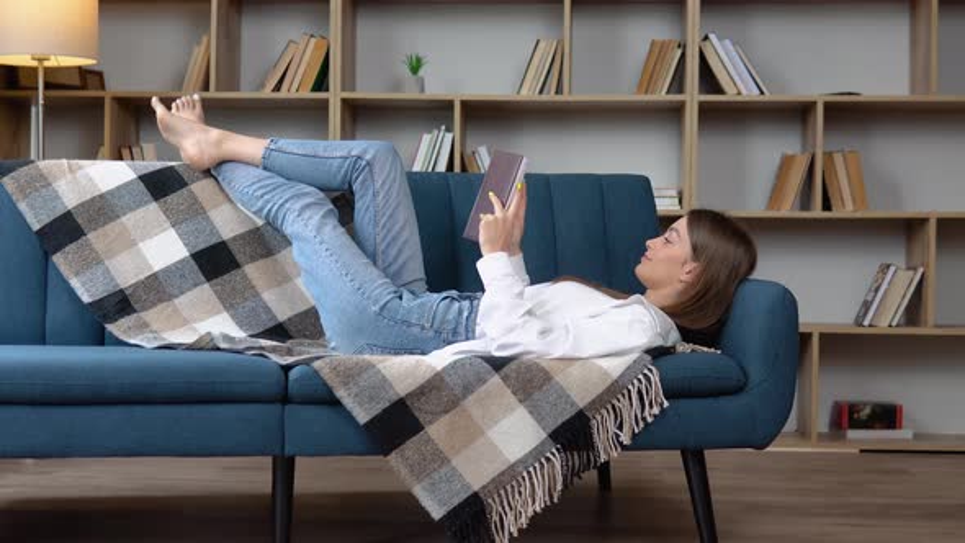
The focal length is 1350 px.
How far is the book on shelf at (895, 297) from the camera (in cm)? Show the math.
Endpoints: (907, 269), (877, 326)
Actual span ≈ 21.2 cm
Apparent span = √((907 − 877)² + (326 − 269)²) = 64 px
Distance from the camera = focal length × actual span ÷ apparent span = 1350 × 21.2 ÷ 64 = 447.2 cm
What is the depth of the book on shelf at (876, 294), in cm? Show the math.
Endpoints: (890, 263), (858, 326)
Actual span ≈ 23.4 cm
Apparent span = √((890 − 858)² + (326 − 263)²) = 71 px
Distance from the camera = focal length × actual span ÷ apparent span = 1350 × 23.4 ÷ 71 = 444.9 cm
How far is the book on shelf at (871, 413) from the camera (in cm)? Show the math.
Endpoints: (830, 415), (903, 415)
Actual span ≈ 24.1 cm
Apparent span = 903 − 830 = 73 px
Distance from the camera = focal length × actual span ÷ apparent span = 1350 × 24.1 ÷ 73 = 445.7 cm
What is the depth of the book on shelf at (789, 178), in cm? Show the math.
Endpoints: (798, 152), (780, 211)
Actual span ≈ 20.4 cm
Apparent span = √((798 − 780)² + (211 − 152)²) = 62 px
Distance from the camera = focal length × actual span ÷ apparent span = 1350 × 20.4 ÷ 62 = 444.2 cm
